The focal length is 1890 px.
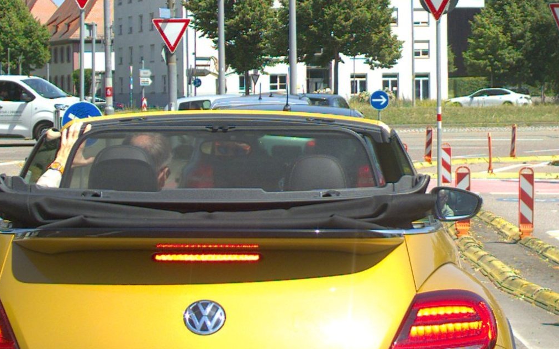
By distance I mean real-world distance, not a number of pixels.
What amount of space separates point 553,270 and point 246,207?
1046 centimetres

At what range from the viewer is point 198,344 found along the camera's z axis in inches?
189

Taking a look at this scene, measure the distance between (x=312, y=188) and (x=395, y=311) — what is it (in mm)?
1279

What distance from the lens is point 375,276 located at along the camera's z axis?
5220mm

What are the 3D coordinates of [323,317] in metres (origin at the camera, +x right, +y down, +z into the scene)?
(0.12, 0.38, 5.05)

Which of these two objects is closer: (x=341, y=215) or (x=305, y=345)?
(x=305, y=345)

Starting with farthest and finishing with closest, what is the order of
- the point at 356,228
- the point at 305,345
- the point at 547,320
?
the point at 547,320 → the point at 356,228 → the point at 305,345

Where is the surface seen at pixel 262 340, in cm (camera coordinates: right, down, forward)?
(-4, 43, 498)

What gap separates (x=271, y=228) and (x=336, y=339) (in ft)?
1.54

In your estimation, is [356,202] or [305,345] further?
[356,202]

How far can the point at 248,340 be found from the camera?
4.99m

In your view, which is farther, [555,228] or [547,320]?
[555,228]

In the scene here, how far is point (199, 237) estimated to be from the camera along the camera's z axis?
526 cm

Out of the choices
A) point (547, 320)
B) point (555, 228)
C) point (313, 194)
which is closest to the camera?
point (313, 194)

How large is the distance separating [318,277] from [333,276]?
1.7 inches

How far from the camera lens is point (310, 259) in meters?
5.08

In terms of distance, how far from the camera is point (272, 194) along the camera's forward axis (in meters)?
6.32

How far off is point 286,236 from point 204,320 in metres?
0.46

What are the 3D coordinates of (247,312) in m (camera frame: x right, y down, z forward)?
(-0.09, 0.36, 5.04)

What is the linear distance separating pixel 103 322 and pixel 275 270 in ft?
1.61

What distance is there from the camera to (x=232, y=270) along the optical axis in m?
5.19

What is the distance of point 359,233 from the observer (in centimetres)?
528

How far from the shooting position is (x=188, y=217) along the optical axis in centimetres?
535
